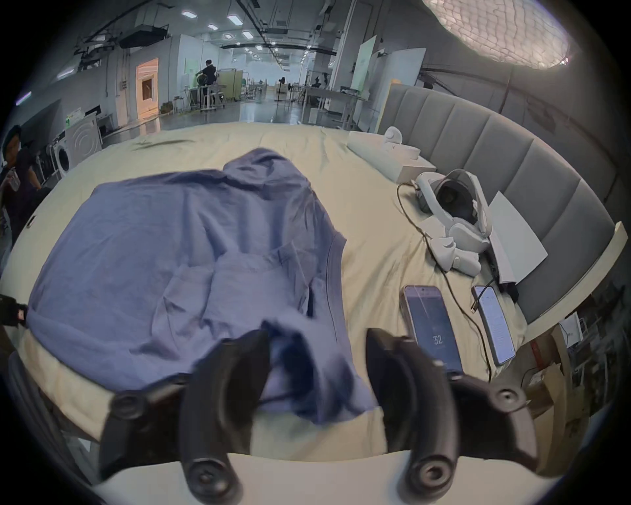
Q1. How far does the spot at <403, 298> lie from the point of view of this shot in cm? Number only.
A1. 23.5

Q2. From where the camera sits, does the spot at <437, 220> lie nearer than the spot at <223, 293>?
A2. no

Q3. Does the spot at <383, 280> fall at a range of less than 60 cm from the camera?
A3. yes

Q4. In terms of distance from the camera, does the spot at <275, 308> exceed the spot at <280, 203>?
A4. no

